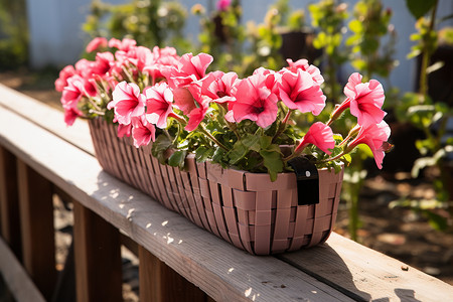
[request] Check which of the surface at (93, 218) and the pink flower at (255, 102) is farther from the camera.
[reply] The surface at (93, 218).
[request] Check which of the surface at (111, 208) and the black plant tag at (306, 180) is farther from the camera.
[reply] The surface at (111, 208).
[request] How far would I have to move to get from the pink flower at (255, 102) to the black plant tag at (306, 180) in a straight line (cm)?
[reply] Around 16cm.
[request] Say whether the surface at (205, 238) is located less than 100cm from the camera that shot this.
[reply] No.
